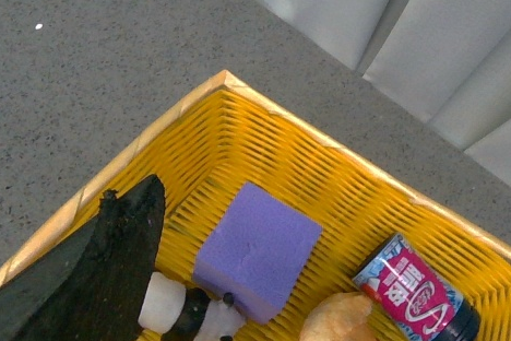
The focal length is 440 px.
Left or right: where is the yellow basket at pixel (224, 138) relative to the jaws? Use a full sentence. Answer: With respect to the fingers, the yellow basket at pixel (224, 138) is located on the left.
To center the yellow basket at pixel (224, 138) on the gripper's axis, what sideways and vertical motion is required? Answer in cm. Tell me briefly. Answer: Shift 7.3 cm left and 12.6 cm down.
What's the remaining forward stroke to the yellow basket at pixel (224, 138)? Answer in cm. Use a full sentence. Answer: In the gripper's forward direction, the gap from the tips to the yellow basket at pixel (224, 138) measures 21.2 cm.
